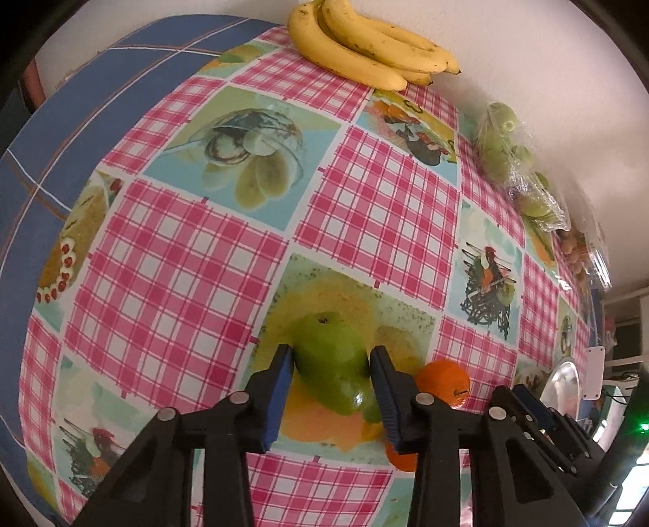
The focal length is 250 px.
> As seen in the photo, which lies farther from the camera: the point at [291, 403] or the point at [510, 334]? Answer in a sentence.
The point at [510, 334] is the more distant one.
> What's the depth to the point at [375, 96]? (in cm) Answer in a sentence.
It's 21.0 cm away.
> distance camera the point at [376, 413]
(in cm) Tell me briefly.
Looks like 14.3 cm.
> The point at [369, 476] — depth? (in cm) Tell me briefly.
13.2 cm or so.
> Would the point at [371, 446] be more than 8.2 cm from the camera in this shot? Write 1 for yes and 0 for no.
1
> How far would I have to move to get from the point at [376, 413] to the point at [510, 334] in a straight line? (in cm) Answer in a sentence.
They're about 16.4 cm apart.
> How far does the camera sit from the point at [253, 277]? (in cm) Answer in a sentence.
I'd say 13.7 cm.
